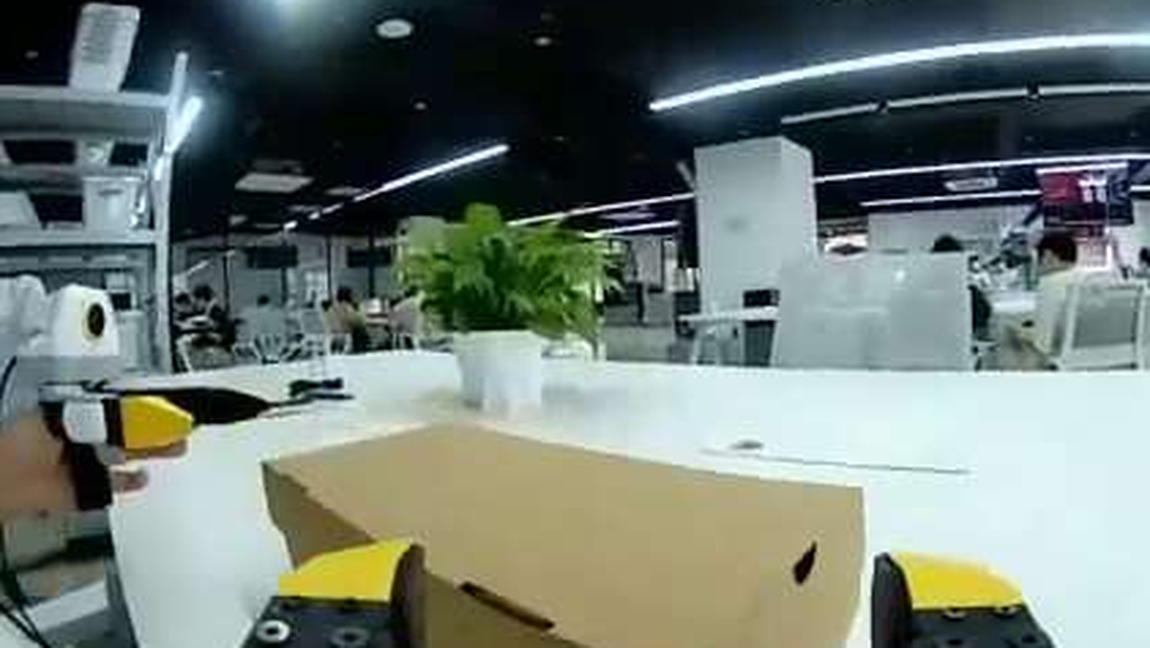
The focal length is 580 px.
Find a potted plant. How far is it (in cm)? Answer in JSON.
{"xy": [509, 288], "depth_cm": 86.8}
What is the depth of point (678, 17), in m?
3.13
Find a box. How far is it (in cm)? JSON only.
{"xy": [635, 619], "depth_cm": 14.2}
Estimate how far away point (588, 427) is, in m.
0.77
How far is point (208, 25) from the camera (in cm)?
240.3
